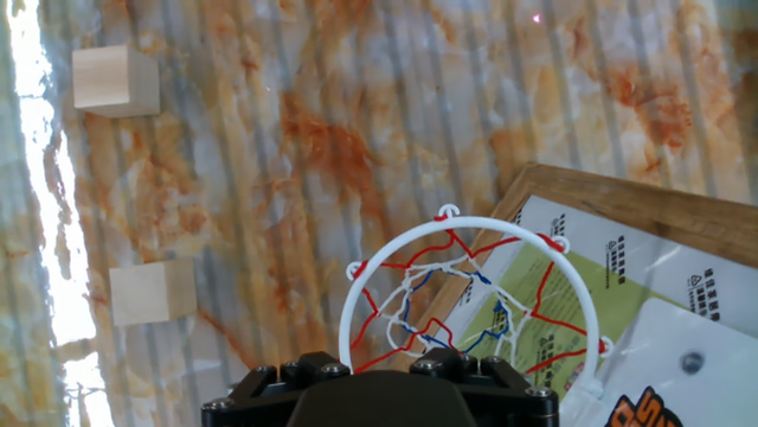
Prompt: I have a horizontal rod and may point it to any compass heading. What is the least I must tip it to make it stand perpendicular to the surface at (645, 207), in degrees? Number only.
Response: 19

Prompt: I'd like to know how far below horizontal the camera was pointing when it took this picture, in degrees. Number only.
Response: 82

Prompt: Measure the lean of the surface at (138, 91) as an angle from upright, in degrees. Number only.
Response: 3

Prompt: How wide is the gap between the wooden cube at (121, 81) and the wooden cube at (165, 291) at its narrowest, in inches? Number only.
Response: 6.1

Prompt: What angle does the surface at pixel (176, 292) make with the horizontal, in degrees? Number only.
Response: 88

